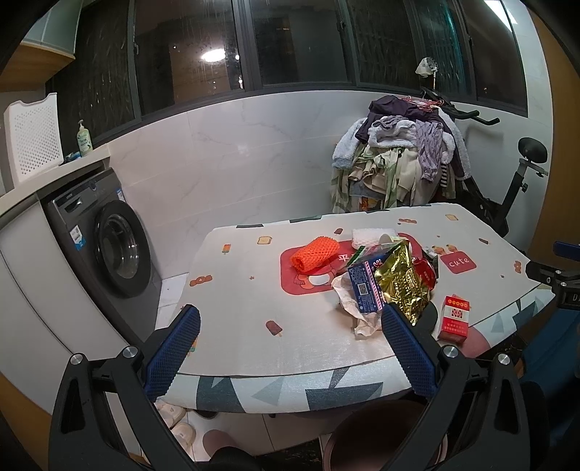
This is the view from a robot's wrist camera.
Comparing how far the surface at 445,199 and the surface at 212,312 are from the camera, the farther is the surface at 445,199.
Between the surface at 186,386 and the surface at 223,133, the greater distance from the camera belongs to the surface at 223,133.
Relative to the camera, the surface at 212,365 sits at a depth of 32.9cm.
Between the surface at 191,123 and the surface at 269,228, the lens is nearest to the surface at 269,228.
